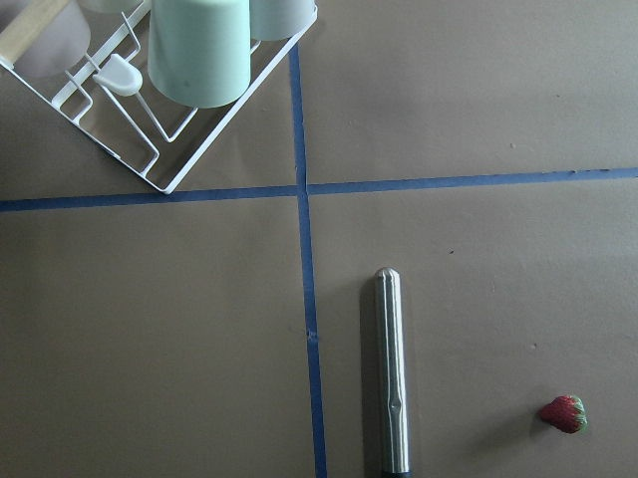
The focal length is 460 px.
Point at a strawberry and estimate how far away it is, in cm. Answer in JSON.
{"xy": [563, 413], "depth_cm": 40.0}
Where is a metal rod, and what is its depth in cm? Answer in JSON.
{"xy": [395, 433], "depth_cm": 39.5}
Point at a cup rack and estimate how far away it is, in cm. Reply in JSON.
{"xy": [74, 102], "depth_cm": 41.8}
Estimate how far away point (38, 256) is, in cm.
40.6
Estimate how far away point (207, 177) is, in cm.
42.4
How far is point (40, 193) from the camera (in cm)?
41.2
